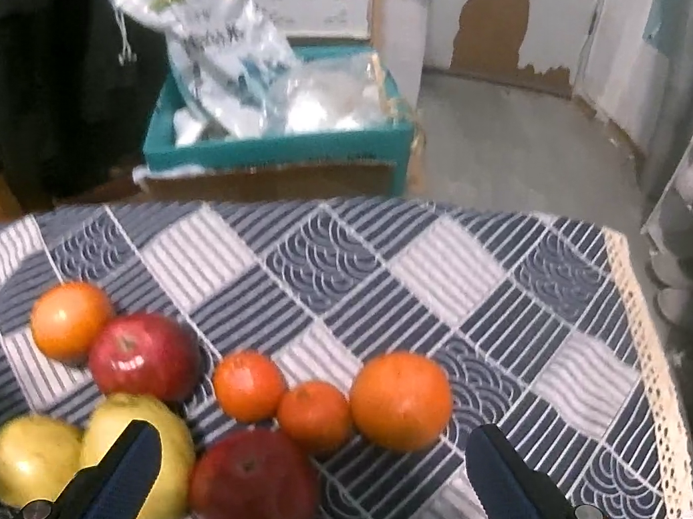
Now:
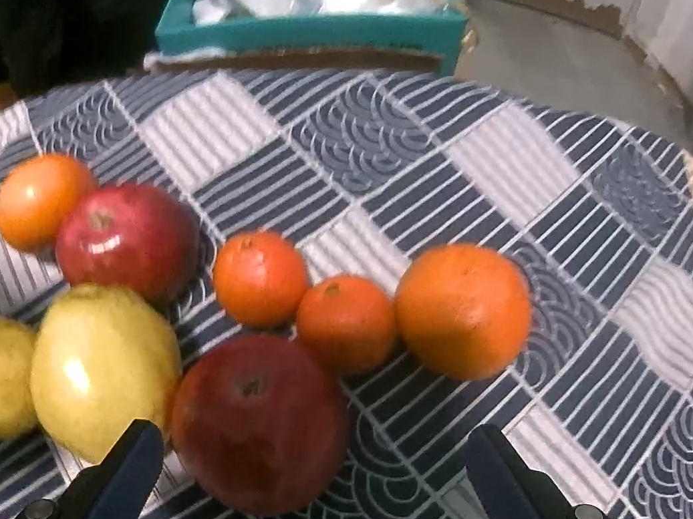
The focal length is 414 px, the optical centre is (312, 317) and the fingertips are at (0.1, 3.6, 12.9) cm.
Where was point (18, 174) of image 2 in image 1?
[49, 297]
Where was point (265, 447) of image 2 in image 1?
[261, 506]
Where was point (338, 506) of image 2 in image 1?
out of view
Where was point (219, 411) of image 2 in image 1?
[227, 483]
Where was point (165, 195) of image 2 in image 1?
[171, 321]
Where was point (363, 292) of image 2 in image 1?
[325, 393]
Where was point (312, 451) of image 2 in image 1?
[295, 508]
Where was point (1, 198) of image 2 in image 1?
[36, 316]
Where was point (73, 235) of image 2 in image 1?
[105, 355]
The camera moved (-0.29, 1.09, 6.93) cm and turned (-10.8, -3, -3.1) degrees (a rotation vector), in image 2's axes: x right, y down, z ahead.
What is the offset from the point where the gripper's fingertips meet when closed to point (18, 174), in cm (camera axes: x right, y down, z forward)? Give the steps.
Match in image 1: (49, 297)
Lens distortion: too large to triangulate
Depth ≈ 17.7 cm
Right of the camera ≈ -16.4 cm
Down from the camera ≈ -8.0 cm
From the fingertips = (right, down, depth) - fingertips = (-16.4, -8.0, 17.7) - (0.1, 3.6, 12.9) = (-16.5, -11.6, 4.8) cm
If I closed now, would that point be between the fingertips? no
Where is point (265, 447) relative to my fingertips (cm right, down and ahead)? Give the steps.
Match in image 1: (261, 506)
Lens distortion: too large to triangulate
Depth ≈ 13.1 cm
Right of the camera ≈ -1.5 cm
Down from the camera ≈ 4.3 cm
From the fingertips = (right, down, depth) - fingertips = (-1.5, 4.3, 13.1) - (0.1, 3.6, 12.9) = (-1.6, 0.7, 0.2) cm
If I closed now, would that point be between the fingertips? yes
